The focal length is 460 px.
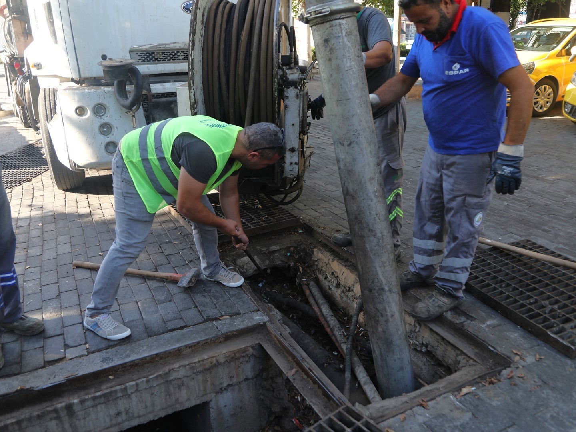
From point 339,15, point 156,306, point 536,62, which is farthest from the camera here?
point 536,62

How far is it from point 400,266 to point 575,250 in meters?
1.61

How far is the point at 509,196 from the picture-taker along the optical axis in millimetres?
5468

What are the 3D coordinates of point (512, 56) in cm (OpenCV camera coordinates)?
(121, -86, 252)

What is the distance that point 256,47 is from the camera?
3.72 m

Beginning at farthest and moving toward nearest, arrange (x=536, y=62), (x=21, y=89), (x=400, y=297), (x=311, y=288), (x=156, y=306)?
1. (x=536, y=62)
2. (x=21, y=89)
3. (x=311, y=288)
4. (x=156, y=306)
5. (x=400, y=297)

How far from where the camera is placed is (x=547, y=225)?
465 cm

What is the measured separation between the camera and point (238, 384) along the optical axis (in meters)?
3.06

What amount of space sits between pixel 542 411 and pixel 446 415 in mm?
487

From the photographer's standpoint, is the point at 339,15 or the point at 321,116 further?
the point at 321,116

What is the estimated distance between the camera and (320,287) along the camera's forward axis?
4161 mm

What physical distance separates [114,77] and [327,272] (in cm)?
274

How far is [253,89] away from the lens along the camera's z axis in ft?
12.4

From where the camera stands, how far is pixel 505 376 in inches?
103

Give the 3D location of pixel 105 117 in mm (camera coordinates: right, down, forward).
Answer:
(-1868, -1006, 4663)

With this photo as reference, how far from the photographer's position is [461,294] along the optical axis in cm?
313

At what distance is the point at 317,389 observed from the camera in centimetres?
263

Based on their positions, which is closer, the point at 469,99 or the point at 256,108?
the point at 469,99

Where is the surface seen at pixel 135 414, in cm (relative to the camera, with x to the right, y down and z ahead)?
(-93, 120, 278)

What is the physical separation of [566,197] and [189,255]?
4.31 meters

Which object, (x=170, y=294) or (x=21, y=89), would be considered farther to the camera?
(x=21, y=89)

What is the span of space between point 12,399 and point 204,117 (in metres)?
1.98

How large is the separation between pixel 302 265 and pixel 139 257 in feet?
4.81
